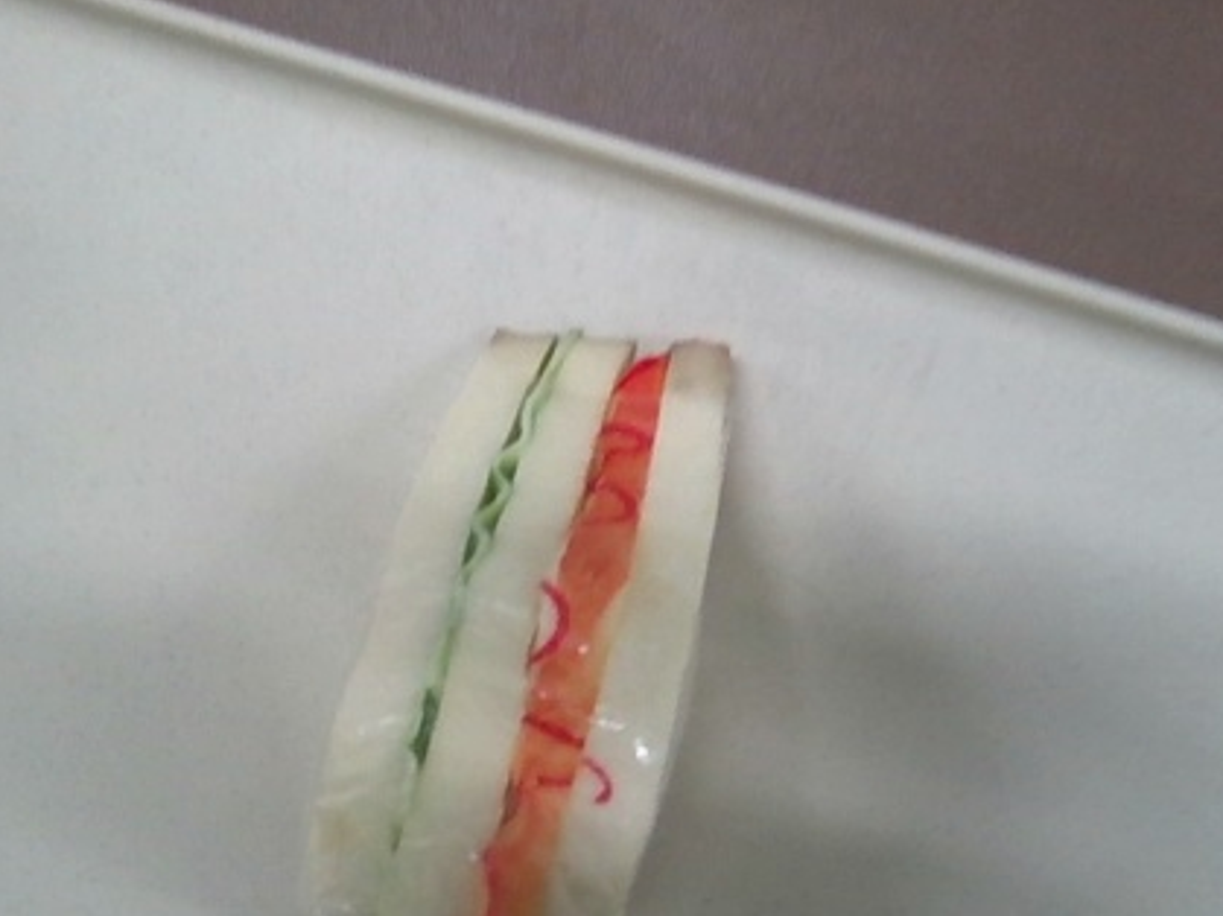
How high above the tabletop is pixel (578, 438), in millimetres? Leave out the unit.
55
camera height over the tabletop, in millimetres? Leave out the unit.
219
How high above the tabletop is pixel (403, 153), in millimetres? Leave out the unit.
0
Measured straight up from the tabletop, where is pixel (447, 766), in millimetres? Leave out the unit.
88
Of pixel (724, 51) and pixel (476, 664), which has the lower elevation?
pixel (724, 51)
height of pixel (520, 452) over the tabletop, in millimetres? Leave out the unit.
57
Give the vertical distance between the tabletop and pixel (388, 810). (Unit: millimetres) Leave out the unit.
89
